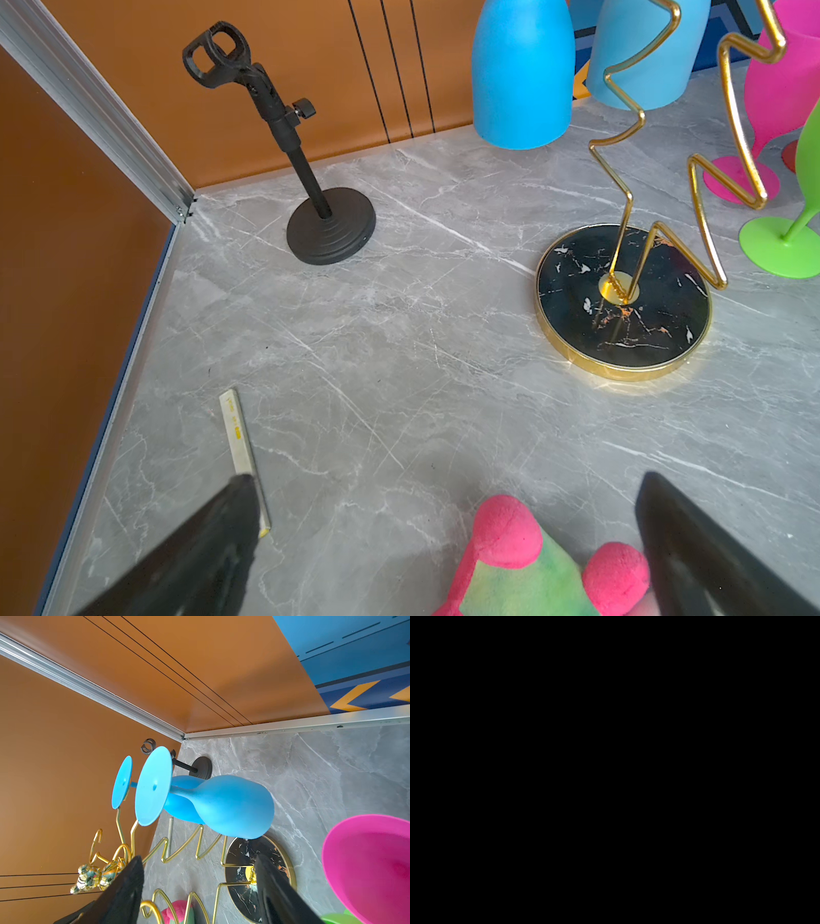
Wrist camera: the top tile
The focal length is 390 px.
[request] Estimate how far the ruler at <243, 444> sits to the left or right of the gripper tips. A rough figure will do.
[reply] Left: 0.18 meters
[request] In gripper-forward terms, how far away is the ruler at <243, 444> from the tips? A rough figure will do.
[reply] 0.19 meters
